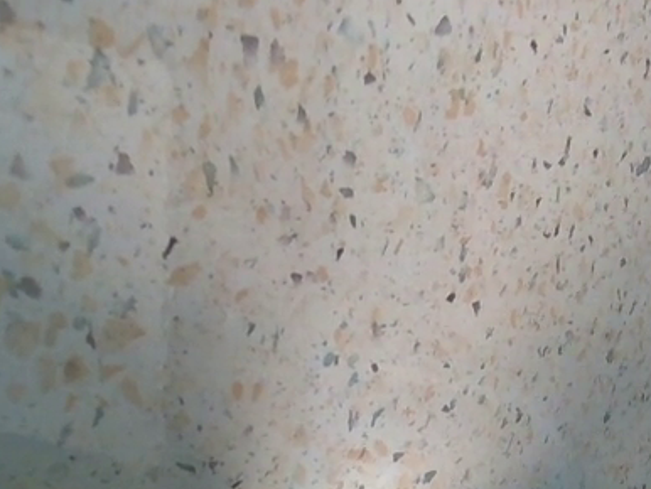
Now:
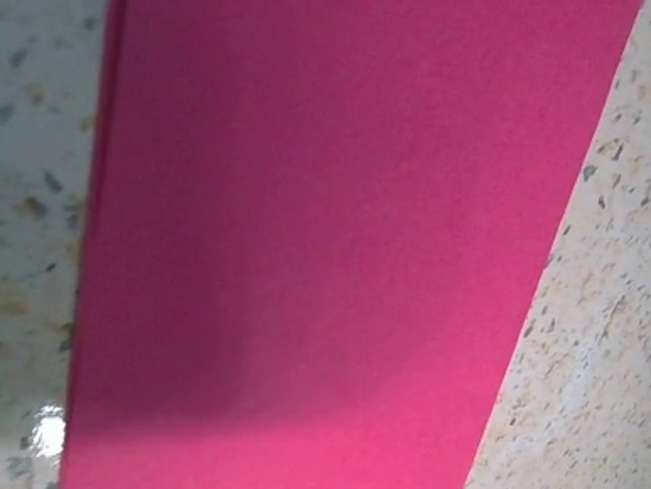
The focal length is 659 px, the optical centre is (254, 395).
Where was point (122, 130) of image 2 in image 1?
out of view
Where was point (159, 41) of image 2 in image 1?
out of view
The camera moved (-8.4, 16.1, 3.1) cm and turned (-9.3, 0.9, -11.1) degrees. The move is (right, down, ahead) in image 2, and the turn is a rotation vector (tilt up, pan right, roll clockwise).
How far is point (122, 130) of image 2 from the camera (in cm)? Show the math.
Match in image 1: out of view, so can't triangulate
Depth by eye ≈ 7.0 cm
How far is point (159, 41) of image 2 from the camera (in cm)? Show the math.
Match in image 1: out of view, so can't triangulate
Depth by eye ≈ 6.8 cm
